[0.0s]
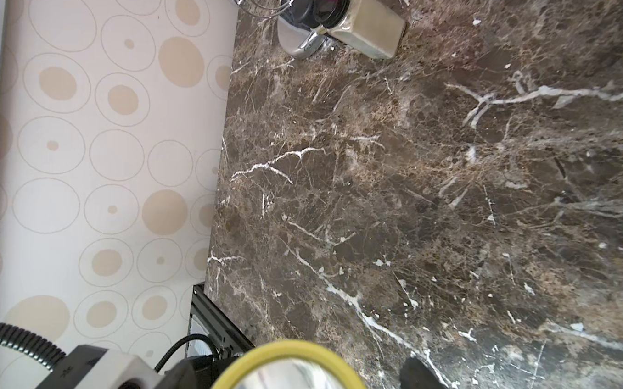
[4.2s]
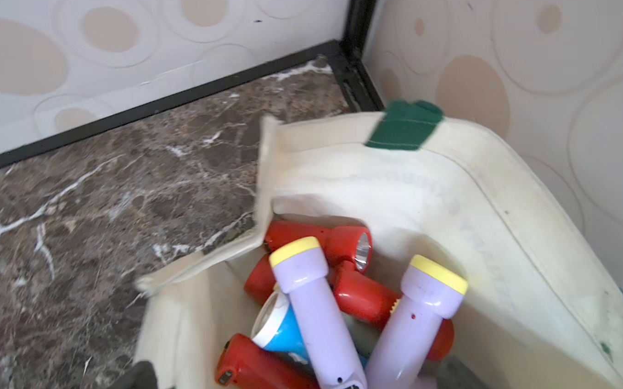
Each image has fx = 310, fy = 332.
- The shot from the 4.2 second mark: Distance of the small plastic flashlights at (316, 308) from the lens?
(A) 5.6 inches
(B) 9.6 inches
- (B) 9.6 inches
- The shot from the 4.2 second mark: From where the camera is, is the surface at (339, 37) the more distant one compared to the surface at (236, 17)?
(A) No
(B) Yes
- (B) Yes
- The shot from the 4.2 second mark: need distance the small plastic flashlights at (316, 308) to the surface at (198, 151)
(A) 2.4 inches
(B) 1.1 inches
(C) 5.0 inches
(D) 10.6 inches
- (D) 10.6 inches
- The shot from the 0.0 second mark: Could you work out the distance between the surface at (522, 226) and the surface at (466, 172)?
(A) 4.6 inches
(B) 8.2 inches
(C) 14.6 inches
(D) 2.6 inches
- (D) 2.6 inches
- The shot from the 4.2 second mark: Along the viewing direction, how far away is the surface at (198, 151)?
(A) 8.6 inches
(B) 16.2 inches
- (B) 16.2 inches
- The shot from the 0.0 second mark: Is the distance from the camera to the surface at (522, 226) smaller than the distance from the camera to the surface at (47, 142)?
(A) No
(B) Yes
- (B) Yes
